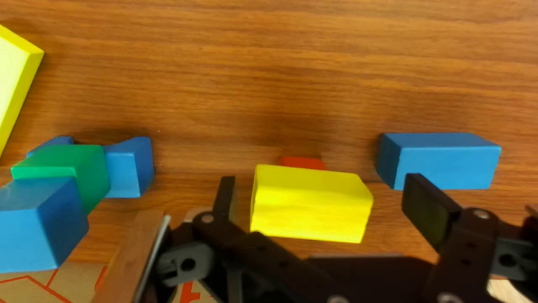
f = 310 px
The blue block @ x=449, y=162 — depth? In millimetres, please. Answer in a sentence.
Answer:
The blue block @ x=449, y=162 appears at a camera distance of 177mm.
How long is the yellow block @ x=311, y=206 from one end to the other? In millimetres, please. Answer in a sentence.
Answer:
The longest side of the yellow block @ x=311, y=206 is approximately 61mm.
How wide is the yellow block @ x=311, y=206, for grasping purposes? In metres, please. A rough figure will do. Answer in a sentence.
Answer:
The yellow block @ x=311, y=206 is approximately 0.04m in width.
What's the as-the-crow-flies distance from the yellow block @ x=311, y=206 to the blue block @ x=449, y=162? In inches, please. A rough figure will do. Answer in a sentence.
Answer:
Measured in 3D, the distance from the yellow block @ x=311, y=206 to the blue block @ x=449, y=162 is 3in.
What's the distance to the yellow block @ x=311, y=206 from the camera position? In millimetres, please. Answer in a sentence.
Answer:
The yellow block @ x=311, y=206 appears at a camera distance of 155mm.
